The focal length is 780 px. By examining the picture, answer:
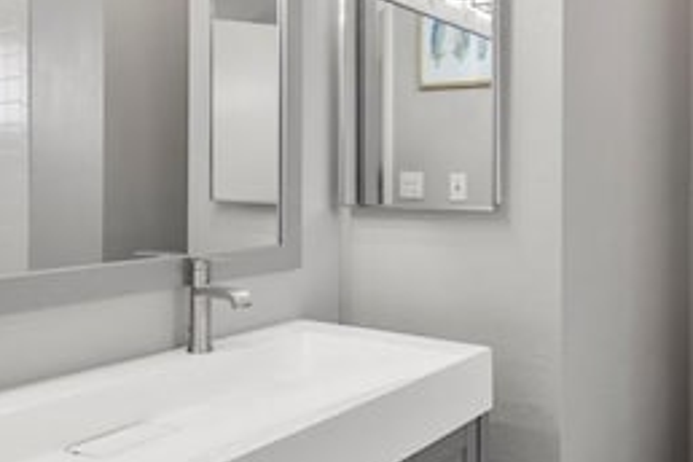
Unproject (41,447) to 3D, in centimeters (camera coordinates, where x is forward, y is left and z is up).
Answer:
(121, 45, -32)

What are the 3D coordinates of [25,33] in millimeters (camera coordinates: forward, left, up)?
(1294, 525, 328)

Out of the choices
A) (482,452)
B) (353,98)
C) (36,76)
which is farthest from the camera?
(353,98)

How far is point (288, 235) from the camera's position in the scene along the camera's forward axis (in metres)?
1.81

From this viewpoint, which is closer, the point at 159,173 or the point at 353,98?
the point at 159,173

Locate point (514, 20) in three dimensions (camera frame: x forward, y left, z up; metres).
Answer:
(1.66, -0.37, 0.46)

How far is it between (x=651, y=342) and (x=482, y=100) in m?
0.95

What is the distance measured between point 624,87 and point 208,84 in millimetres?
1032

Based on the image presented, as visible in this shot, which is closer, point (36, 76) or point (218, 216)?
point (36, 76)

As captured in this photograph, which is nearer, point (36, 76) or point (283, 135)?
point (36, 76)

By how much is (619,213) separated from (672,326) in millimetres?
645

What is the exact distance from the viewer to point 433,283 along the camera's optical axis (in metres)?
1.82

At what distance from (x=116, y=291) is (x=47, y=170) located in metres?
0.25

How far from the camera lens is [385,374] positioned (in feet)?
4.50

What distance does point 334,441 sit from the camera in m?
1.12

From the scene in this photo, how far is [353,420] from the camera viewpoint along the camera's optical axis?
1157 millimetres

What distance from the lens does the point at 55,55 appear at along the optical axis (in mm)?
1333

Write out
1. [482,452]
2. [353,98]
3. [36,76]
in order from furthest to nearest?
1. [353,98]
2. [482,452]
3. [36,76]

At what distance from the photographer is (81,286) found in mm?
1385

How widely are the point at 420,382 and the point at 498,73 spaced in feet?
2.33

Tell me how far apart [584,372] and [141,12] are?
1.20 meters

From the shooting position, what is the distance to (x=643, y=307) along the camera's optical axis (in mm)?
2098

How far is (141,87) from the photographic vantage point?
149 centimetres
